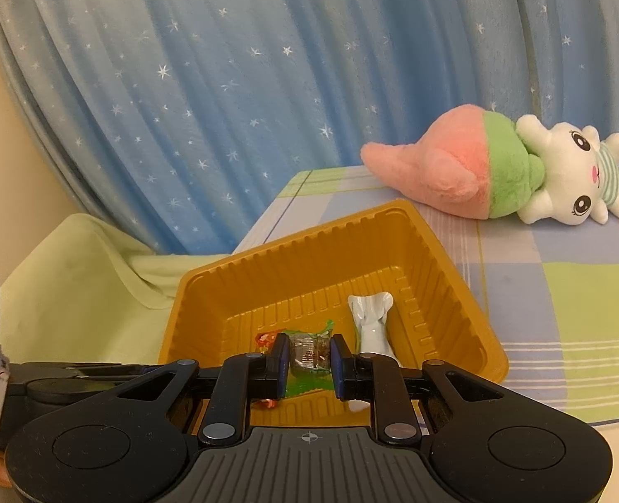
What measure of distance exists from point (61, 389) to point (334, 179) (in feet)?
1.705

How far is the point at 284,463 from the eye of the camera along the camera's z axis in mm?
46

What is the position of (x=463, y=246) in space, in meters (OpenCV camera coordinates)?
(0.176, -0.008, 0.326)

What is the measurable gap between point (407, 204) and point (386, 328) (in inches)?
4.96

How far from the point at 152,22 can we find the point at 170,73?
0.141 metres

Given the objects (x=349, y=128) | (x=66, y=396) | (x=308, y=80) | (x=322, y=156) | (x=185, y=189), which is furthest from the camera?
(x=185, y=189)

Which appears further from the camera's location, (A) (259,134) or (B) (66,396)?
(A) (259,134)

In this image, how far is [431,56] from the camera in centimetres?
47.5

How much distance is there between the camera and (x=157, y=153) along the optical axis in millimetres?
834

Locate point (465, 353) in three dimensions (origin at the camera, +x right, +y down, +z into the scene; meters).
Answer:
(0.112, 0.072, 0.194)

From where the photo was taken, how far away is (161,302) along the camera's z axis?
1.035 metres

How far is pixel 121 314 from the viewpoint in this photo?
1010mm

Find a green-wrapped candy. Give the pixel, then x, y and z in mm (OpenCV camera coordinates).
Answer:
(310, 350), at (0, 41, 126)

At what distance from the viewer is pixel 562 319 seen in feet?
0.699

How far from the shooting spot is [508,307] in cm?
24.9

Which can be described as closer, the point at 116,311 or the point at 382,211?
the point at 382,211

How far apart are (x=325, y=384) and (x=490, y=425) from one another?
84 mm

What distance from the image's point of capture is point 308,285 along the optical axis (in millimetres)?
346
